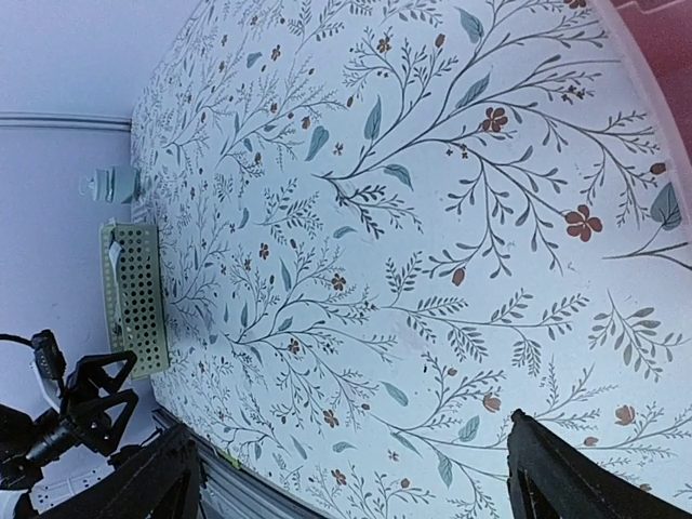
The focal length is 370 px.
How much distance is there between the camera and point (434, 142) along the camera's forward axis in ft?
0.712

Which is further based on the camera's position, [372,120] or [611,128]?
[372,120]

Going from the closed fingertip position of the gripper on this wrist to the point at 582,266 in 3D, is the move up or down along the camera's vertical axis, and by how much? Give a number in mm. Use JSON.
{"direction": "up", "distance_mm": 47}

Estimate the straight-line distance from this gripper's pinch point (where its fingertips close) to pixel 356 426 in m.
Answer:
0.206

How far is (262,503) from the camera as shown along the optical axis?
0.415 metres

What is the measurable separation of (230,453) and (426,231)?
436mm

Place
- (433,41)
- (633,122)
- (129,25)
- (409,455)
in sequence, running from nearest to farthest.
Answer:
1. (633,122)
2. (433,41)
3. (409,455)
4. (129,25)

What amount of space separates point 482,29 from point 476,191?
0.334ft

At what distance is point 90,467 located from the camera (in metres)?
0.510

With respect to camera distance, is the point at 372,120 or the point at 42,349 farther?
the point at 42,349

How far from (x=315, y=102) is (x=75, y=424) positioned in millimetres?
418

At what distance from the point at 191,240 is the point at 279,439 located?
0.943ft

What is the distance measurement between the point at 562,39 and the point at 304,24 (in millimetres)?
234

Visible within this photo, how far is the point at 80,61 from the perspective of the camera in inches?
20.24

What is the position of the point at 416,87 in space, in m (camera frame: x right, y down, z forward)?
(0.045, -0.111, 0.222)

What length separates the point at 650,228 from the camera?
0.134 metres

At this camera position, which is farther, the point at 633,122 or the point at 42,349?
the point at 42,349

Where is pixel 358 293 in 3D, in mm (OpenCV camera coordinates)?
(8, 27, 270)

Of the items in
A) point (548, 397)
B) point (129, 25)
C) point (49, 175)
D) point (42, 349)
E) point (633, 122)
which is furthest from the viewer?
point (49, 175)

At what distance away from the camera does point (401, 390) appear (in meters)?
0.246

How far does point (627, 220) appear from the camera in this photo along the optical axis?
0.142 meters

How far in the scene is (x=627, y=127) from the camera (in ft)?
0.448

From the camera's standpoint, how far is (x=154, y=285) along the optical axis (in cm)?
58.6

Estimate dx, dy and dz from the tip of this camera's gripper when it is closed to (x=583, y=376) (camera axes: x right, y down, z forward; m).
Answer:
(0.123, 0.011, 0.067)

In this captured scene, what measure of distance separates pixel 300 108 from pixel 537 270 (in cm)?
23.4

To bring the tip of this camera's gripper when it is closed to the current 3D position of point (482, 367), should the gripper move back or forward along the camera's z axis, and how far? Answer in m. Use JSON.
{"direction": "forward", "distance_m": 0.110}

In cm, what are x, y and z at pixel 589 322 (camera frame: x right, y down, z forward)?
(12.3, 3.4, 15.9)
